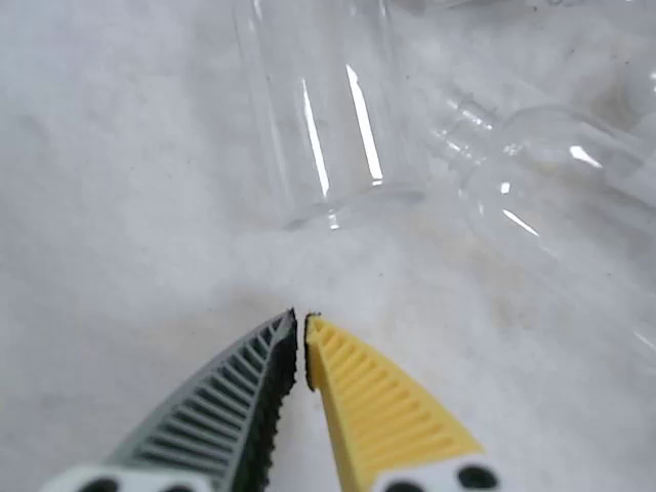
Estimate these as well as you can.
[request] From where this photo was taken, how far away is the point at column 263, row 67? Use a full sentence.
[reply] The distance from the camera to the point at column 263, row 67 is 15.2cm.
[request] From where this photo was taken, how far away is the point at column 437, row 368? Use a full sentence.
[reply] The distance from the camera to the point at column 437, row 368 is 13.7cm.
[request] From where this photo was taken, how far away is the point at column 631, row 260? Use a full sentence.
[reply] The distance from the camera to the point at column 631, row 260 is 13.8cm.
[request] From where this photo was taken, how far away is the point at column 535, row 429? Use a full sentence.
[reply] The distance from the camera to the point at column 535, row 429 is 13.3cm.
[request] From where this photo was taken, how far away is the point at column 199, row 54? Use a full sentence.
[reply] The distance from the camera to the point at column 199, row 54 is 15.3cm.
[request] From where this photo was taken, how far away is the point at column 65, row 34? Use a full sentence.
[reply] The distance from the camera to the point at column 65, row 34 is 15.7cm.
